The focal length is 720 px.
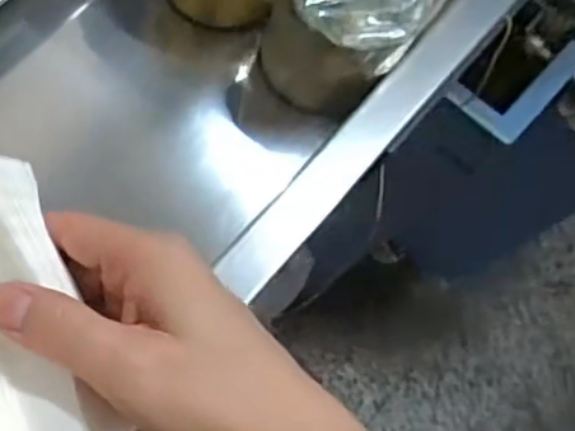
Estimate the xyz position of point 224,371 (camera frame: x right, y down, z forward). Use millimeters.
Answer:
(-23, 54, 253)

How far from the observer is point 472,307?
151.6 centimetres

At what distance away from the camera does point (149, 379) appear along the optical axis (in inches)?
9.56

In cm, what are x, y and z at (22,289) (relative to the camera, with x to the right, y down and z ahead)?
(-9.7, 2.8, 25.3)

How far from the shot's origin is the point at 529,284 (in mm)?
1555

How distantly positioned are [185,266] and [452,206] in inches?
49.57

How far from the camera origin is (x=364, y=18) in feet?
1.61

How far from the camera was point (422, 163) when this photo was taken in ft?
4.97

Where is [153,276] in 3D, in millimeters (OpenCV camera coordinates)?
(-49, 22, 259)

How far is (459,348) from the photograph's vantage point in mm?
1515

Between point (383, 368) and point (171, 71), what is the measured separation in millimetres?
986

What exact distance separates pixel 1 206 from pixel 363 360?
4.206 ft

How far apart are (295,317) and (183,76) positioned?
90.8 centimetres

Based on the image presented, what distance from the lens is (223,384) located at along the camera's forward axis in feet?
0.83

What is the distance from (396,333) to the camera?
1.50m

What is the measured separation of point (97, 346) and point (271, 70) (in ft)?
1.17

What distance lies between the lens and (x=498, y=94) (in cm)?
89.8
